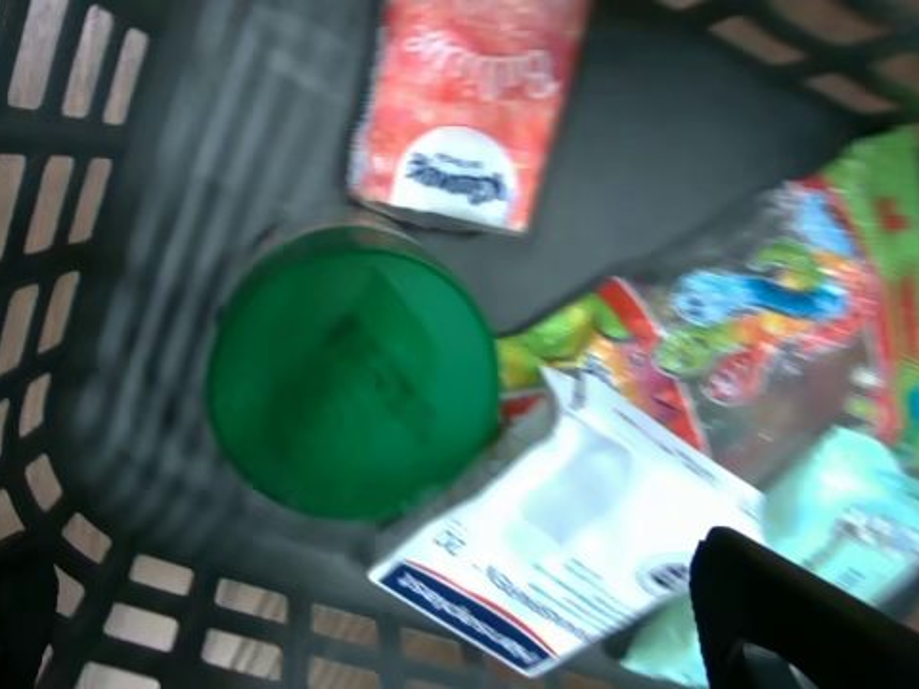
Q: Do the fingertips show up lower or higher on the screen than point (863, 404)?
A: The fingertips are lower in the camera image.
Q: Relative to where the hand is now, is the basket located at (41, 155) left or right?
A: In this image, the basket located at (41, 155) sits on the gripper's left.
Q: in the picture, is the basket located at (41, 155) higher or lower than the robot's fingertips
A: The basket located at (41, 155) is higher in the picture.
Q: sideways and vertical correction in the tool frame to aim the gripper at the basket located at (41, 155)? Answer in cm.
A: The in-plane displacement from the gripper axis to the basket located at (41, 155) amounts to 7.5 cm to the left and 4.9 cm up.
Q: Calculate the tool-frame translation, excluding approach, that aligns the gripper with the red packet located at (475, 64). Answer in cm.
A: The alignment correction needed for the red packet located at (475, 64) in the tool frame is 2.8 cm to the right and 6.7 cm up.
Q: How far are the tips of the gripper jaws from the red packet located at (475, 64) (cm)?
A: The separation between the fingertips and the red packet located at (475, 64) measures 13.7 cm.
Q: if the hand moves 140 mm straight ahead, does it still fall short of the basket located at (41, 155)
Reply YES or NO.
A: NO
